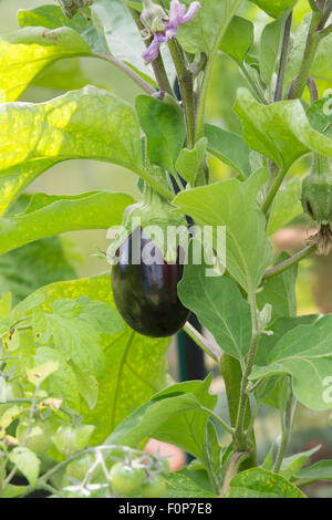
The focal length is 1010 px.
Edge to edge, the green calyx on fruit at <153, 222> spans 59 millimetres.
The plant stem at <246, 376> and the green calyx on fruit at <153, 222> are 161 millimetres apart.
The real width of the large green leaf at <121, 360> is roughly 155 millimetres.
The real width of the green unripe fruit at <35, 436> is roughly 26 millimetres.
